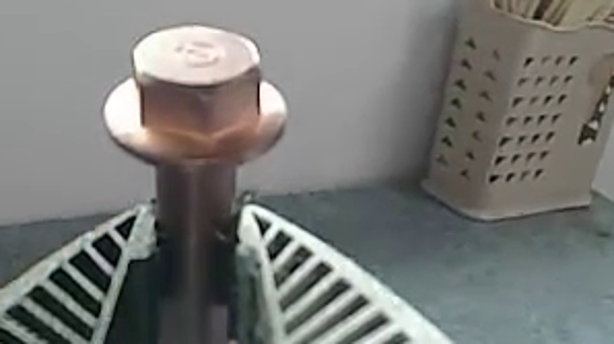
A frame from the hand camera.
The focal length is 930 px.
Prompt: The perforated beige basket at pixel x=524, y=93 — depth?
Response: Close to 65.9 centimetres.

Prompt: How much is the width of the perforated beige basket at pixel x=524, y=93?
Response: It measures about 13.6 centimetres.

